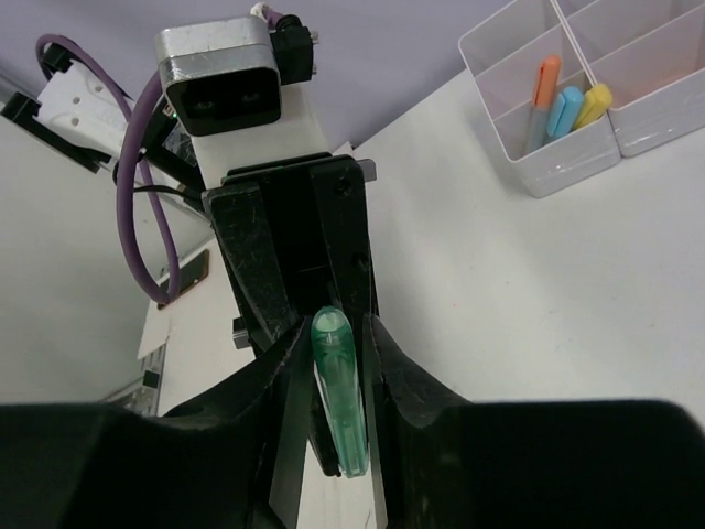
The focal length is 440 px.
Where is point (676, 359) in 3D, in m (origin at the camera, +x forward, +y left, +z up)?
(0.334, -0.250, -0.071)

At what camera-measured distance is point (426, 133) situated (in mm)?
652

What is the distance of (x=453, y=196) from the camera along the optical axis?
562 millimetres

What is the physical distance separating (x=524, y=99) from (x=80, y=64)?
439 millimetres

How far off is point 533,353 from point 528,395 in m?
0.039

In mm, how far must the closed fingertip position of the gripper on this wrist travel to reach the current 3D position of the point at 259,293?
50

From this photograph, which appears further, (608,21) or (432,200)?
(432,200)

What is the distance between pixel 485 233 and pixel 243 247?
379 millimetres

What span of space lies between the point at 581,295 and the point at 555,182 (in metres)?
0.127

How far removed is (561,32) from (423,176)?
0.243 meters

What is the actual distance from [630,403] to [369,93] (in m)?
0.741

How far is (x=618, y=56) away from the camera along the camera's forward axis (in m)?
0.390

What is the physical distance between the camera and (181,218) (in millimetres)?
905

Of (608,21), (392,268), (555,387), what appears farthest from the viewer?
(392,268)

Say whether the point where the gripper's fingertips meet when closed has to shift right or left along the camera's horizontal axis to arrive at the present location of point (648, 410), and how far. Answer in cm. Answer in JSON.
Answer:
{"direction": "right", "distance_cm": 2.8}

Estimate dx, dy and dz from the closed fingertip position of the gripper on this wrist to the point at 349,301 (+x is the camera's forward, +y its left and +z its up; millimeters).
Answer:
(42, -3, 5)

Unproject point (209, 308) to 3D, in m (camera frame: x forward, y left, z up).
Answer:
(0.815, 0.272, -0.075)

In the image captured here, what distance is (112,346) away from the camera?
4.132 ft

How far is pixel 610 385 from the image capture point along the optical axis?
35.5cm

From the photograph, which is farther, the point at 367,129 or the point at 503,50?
the point at 367,129

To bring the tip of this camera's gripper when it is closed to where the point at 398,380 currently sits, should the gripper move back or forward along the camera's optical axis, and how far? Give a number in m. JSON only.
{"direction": "back", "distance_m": 0.061}

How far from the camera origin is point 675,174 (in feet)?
1.304

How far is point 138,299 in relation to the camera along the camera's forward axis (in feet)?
3.624

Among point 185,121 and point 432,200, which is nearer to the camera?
point 185,121

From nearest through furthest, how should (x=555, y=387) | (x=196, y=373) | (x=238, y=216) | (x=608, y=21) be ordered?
(x=238, y=216) → (x=555, y=387) → (x=608, y=21) → (x=196, y=373)

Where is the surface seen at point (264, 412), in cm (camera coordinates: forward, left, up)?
(7.7, 1.6, -2.6)

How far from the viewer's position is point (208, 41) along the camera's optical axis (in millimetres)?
154
